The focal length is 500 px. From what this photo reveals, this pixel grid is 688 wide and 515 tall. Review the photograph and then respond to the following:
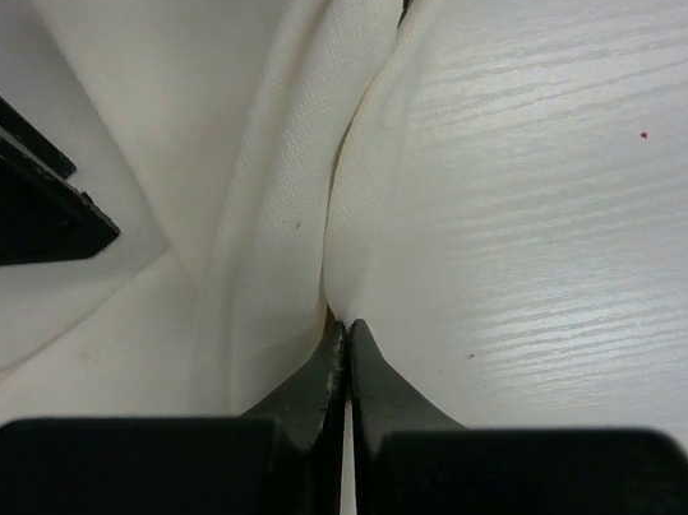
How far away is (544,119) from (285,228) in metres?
0.097

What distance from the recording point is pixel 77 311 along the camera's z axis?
8.00 inches

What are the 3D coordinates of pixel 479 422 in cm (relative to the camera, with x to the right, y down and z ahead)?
(5.1, 6.3, 18.7)

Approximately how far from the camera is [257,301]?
18.2 centimetres

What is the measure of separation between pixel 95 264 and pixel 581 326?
188 millimetres

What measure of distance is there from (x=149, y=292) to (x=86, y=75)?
8.6 cm

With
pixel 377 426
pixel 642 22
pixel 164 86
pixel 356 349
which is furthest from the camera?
pixel 164 86

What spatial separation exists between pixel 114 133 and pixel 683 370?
22.8cm

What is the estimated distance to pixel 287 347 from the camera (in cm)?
18.7

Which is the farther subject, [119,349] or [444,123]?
[119,349]

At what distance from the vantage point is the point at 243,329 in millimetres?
187

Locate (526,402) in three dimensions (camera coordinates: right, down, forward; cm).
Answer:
(6.8, 5.4, 18.3)

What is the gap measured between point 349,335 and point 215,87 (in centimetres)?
11.0

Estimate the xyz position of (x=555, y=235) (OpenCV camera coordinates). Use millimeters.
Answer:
(75, -8, 175)

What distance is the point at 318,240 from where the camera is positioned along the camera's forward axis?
179 mm

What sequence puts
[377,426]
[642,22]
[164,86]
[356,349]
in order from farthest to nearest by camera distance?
[164,86]
[642,22]
[356,349]
[377,426]

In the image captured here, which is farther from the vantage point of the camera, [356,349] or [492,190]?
[492,190]

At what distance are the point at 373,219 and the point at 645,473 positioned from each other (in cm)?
15.4

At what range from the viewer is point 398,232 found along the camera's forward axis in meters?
0.183

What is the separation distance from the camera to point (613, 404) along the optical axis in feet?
0.587

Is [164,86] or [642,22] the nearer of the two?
[642,22]

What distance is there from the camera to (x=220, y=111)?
18.6 centimetres

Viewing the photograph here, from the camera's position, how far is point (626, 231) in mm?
172
